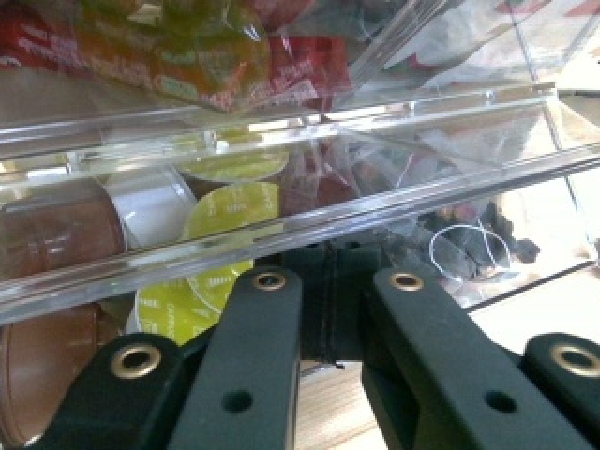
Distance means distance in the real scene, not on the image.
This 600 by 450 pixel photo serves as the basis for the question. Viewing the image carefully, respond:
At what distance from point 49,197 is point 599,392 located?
16.9cm

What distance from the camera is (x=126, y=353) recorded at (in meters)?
0.060

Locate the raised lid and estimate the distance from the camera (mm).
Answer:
[284,201], 162 mm

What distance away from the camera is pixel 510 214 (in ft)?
0.710

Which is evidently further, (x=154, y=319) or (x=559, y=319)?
(x=559, y=319)

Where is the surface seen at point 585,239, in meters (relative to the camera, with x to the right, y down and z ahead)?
(0.142, 0.007, 0.205)

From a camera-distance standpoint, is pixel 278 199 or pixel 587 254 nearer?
pixel 278 199

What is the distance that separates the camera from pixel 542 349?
0.201ft

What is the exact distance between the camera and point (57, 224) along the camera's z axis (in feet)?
0.483

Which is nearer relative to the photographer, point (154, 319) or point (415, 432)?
point (415, 432)

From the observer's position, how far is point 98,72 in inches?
5.01

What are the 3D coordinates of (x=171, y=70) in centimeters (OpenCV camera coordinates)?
(-4.1, -4.9, 12.8)

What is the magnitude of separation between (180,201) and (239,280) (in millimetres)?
92

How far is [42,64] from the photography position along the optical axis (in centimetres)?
12.6

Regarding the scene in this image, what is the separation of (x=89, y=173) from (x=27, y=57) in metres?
0.049

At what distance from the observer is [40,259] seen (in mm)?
142

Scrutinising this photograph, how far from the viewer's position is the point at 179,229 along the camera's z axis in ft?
0.545

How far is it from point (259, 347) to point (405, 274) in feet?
0.113
